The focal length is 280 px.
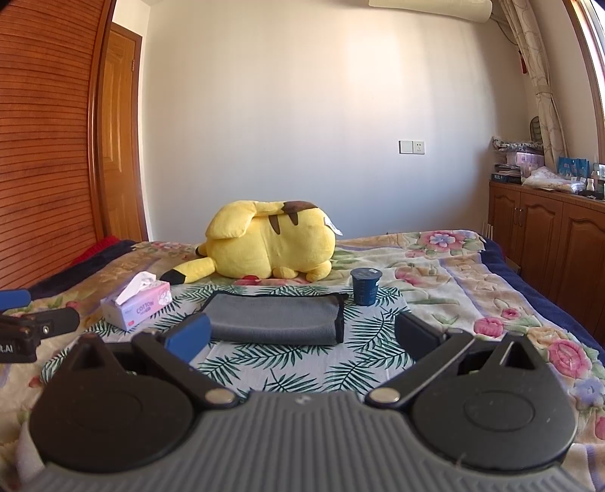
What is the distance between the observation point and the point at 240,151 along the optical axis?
173.4 centimetres

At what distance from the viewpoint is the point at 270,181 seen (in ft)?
5.809

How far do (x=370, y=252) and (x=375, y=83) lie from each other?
1218 millimetres

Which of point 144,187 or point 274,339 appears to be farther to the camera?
point 144,187

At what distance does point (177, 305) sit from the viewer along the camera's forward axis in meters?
0.590

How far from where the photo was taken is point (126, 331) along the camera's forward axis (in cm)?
47.0

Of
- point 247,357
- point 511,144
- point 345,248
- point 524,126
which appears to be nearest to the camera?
point 247,357

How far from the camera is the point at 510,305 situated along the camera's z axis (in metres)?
0.524

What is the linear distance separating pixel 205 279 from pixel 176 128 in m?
1.485

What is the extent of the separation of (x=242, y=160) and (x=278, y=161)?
23.9cm

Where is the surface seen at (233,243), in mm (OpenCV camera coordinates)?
(-194, -12, 764)

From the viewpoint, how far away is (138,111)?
5.483 ft

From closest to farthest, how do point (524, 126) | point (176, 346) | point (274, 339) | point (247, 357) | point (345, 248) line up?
point (176, 346)
point (247, 357)
point (274, 339)
point (345, 248)
point (524, 126)

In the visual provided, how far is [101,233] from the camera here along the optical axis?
0.904m

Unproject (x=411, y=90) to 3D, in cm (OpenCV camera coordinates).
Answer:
(69.4, -101.3, 149.9)

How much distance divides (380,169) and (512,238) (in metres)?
0.946

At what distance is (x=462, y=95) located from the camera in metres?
1.449

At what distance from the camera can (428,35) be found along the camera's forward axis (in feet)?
4.439

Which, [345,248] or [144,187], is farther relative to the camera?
[144,187]

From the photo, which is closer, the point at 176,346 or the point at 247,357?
the point at 176,346

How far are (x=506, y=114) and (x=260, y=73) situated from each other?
1737mm

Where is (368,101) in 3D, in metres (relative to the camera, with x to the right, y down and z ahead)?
(0.410, -0.917, 1.559)

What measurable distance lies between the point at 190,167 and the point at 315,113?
934 mm
